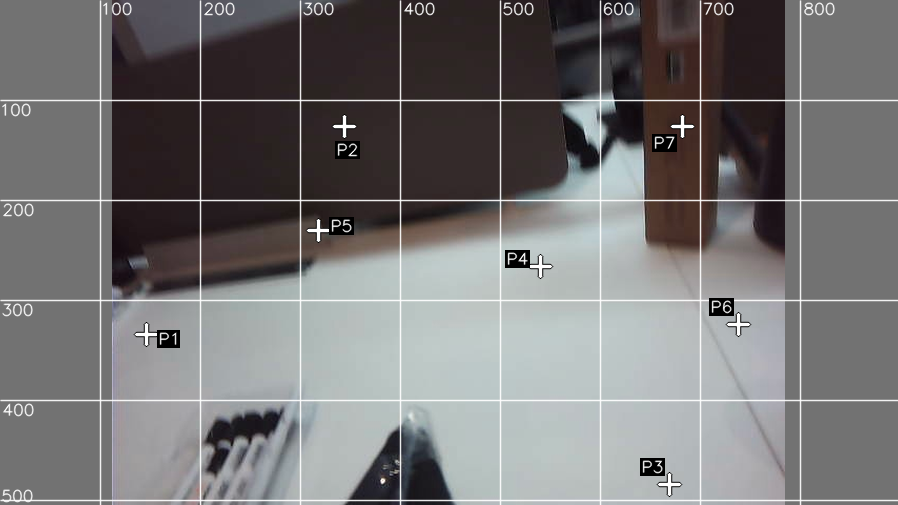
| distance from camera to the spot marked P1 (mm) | 695 |
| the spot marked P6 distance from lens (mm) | 431 |
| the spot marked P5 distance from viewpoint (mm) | 822 |
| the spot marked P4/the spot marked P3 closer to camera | spot marked P3 |
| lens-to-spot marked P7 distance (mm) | 515 |
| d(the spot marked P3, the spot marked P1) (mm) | 701 |
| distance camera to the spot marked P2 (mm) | 749 |
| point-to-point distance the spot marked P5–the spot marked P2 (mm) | 185 |
